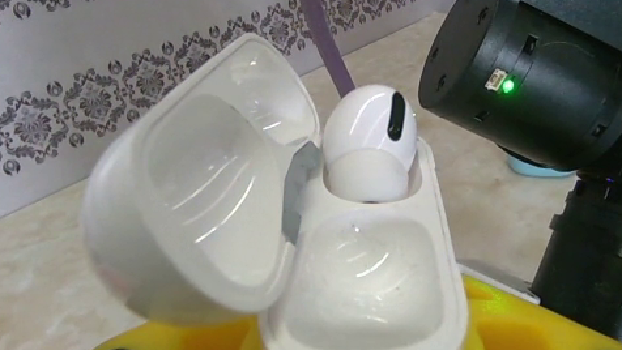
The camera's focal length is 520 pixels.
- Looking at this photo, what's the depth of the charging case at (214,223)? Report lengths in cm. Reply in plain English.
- The distance between the lens and the charging case at (214,223) is 5.8 centimetres.
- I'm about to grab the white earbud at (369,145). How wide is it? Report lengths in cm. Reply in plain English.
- Width-wise, the white earbud at (369,145) comes in at 1.5 centimetres.
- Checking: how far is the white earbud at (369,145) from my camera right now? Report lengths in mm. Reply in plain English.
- The camera sees the white earbud at (369,145) at a depth of 77 millimetres.
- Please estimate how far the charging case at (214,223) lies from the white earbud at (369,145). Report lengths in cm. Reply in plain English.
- In the real scene, the charging case at (214,223) and the white earbud at (369,145) are separated by 2.7 centimetres, point to point.
